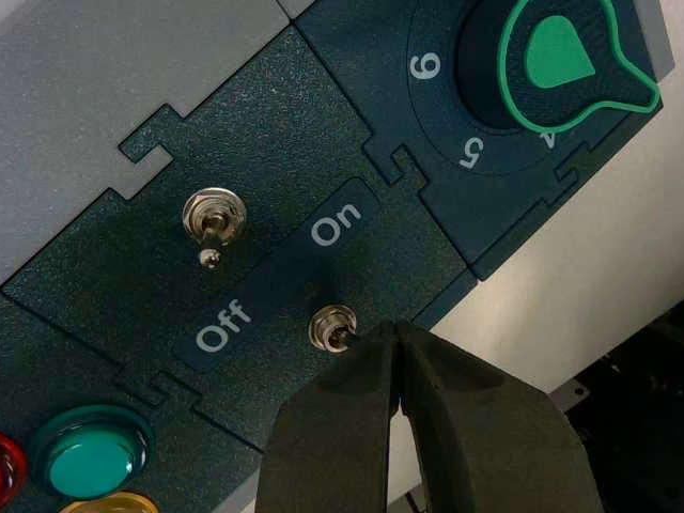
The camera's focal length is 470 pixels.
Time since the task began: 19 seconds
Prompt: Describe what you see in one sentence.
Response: My dark gripper is close to one of two metal toggle switches on a dark panel labelled On and Off, with a green-outlined dial at the top right and coloured buttons at the bottom left.

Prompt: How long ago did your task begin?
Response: My task began 19 seconds ago.

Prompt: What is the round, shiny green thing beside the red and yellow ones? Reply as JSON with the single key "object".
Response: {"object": "push button"}

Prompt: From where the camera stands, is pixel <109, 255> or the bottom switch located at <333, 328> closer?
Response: pixel <109, 255>

